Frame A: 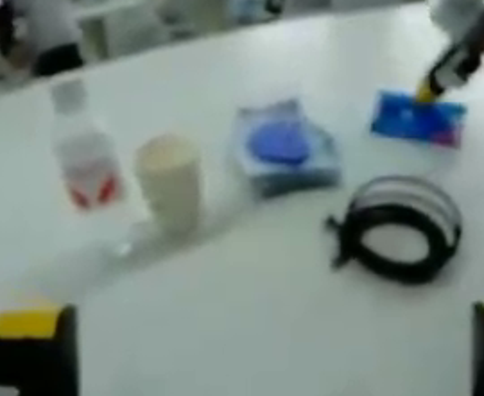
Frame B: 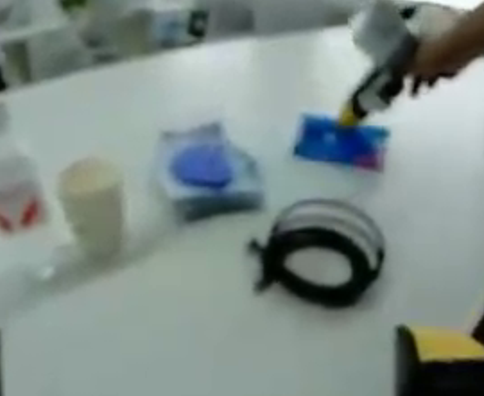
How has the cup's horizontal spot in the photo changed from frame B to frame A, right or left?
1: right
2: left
1

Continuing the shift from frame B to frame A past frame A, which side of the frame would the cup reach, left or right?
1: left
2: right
2

